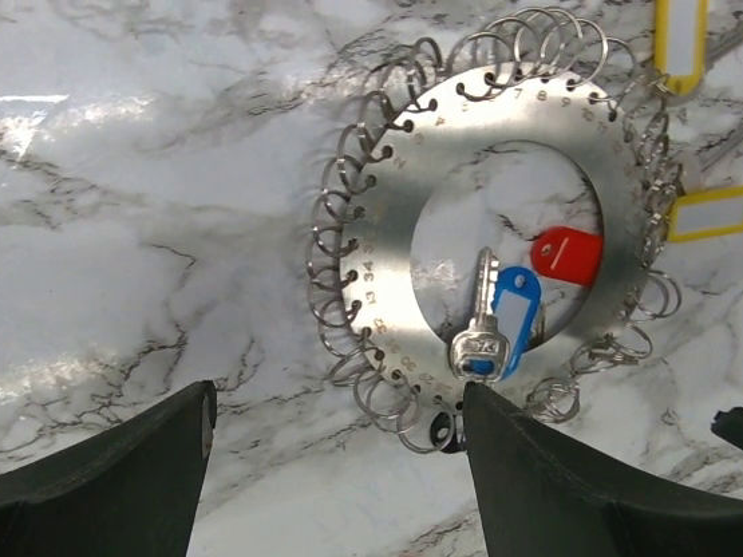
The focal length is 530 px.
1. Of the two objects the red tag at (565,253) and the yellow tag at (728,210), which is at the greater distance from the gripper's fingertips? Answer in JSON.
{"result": "yellow tag"}
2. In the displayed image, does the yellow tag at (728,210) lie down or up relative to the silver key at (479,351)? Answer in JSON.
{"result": "up"}
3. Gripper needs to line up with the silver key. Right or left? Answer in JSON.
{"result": "right"}
